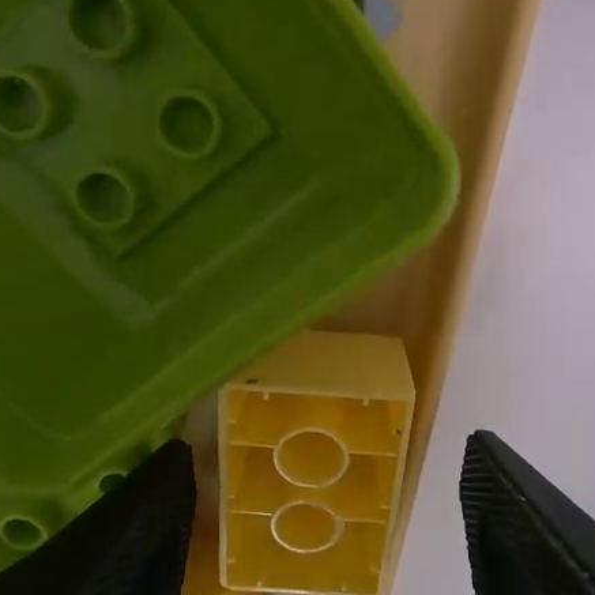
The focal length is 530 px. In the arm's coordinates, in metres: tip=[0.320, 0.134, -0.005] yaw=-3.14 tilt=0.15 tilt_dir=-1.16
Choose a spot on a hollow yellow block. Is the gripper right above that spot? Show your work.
Hollow yellow block: at (317, 368)
Going straight down, the gripper lands at: (324, 466)
Offset right in the image ≈ -0.002 m
Offset up in the image ≈ 0.018 m
Image right, in the arm's axes = (cos(yaw), sin(yaw)) = (cos(-3.14), sin(-3.14)) = (-1.000, -0.002)
Image up, in the arm's axes = (-sin(yaw), cos(yaw)) = (0.002, -1.000)
Move = offset right * image right + offset up * image up = -0.002 * (-1.000, -0.002) + 0.018 * (0.002, -1.000) = (0.002, -0.018) m
Target = tip + move = (0.320, 0.134) + (0.002, -0.018) = (0.322, 0.116) m
Length of the move = sqrt(0.002^2 + (-0.018)^2) = 0.018 m
Lined up (within 0.02 m)? 0.018 < 0.02, so yes
